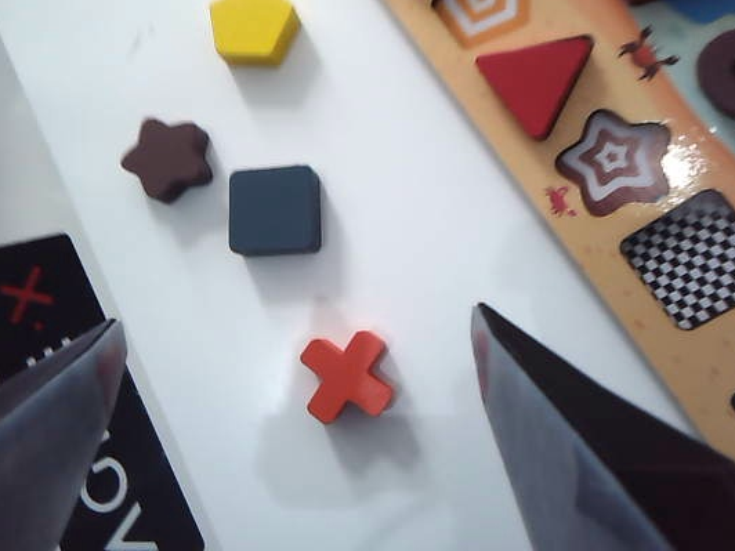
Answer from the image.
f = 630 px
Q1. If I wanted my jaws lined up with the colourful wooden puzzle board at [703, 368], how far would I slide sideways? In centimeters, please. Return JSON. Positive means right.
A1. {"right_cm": 12.2}

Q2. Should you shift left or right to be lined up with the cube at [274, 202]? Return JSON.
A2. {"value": "left"}

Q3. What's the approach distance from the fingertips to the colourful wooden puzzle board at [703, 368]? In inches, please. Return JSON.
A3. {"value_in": 3.2}

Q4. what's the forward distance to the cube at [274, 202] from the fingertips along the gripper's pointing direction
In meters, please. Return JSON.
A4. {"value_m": 0.136}

